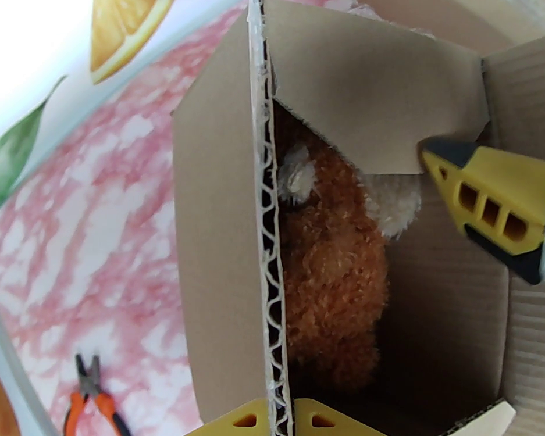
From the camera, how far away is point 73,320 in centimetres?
42.9

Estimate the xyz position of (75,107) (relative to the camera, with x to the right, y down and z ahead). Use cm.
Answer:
(-29.2, -16.3, 50.8)

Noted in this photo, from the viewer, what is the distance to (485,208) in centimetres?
13.4

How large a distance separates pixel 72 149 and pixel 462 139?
19.74 inches

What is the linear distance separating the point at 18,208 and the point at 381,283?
0.52m

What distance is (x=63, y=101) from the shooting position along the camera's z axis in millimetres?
485

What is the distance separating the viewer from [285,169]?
8.24 inches

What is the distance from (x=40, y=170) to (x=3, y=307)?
21.1 cm

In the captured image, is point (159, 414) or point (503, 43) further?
point (159, 414)

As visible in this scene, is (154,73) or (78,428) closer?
(78,428)

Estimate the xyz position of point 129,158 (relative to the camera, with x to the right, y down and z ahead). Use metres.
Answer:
(-0.182, -0.075, 0.474)

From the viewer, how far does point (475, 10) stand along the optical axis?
0.879 feet

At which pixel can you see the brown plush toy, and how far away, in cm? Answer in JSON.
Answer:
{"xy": [334, 270], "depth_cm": 21.2}

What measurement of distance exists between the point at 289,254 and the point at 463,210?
94mm

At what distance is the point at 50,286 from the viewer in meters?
0.45

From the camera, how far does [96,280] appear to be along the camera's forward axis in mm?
437

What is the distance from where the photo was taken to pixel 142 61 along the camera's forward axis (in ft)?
1.71

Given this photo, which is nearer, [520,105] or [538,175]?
[538,175]
